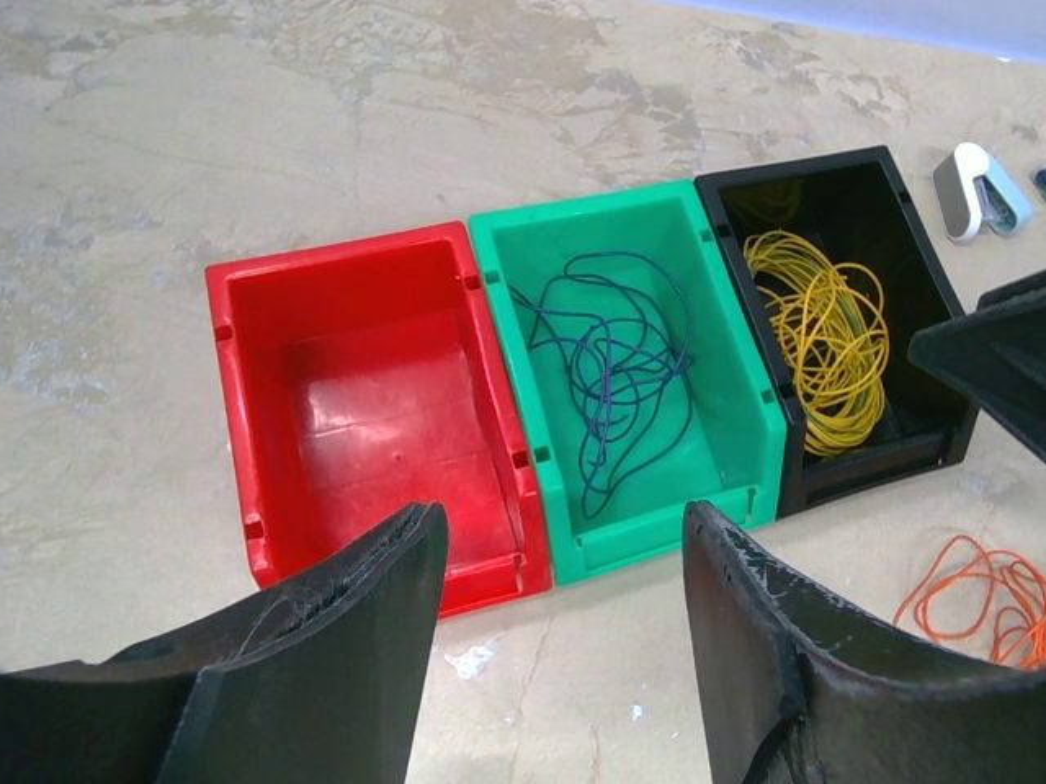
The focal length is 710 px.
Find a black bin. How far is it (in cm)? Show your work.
Position in the image: (831, 196)
Endpoints: (806, 159), (888, 480)
Size in the image = sqrt((888 - 806)^2 + (480 - 159)^2) = 331 px
True size: about 18.2 cm
Depth = focal length * true size / size in the image = 710 * 18.2 / 331 = 39.0 cm
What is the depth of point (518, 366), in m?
0.322
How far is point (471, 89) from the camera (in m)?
0.460
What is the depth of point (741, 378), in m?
0.346
